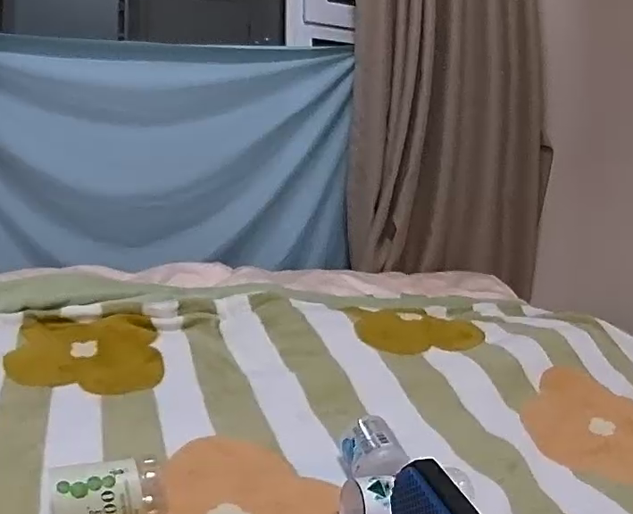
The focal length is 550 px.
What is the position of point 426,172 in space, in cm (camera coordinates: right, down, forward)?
(29.8, -22.2, 144.2)

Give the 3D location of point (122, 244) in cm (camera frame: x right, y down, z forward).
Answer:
(-48.5, -3.7, 133.1)

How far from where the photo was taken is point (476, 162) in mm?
1508

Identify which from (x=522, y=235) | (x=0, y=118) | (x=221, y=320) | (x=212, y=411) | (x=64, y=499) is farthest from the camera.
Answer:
(x=522, y=235)

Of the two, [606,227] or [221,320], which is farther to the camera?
[606,227]

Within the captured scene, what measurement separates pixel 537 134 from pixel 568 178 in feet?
0.493

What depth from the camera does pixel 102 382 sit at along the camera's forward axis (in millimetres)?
685

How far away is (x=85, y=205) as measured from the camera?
126.7 centimetres

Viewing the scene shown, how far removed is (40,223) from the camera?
4.054ft

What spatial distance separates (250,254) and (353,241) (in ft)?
0.921

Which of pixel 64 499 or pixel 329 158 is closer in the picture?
pixel 64 499

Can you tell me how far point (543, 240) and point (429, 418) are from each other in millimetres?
975

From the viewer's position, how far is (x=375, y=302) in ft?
3.639

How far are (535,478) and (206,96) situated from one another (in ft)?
3.713

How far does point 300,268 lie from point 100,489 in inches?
44.81

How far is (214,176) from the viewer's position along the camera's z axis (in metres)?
1.385

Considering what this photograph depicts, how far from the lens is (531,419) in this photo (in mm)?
717

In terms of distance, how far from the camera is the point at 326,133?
1.480 m

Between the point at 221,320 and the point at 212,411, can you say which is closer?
the point at 212,411

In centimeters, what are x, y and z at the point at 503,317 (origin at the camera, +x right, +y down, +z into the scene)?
(39.3, 11.3, 109.0)

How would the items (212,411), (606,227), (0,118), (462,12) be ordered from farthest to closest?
(462,12) > (606,227) > (0,118) > (212,411)

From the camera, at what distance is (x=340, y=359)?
2.691 ft

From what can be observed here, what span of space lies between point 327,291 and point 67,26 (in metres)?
0.937
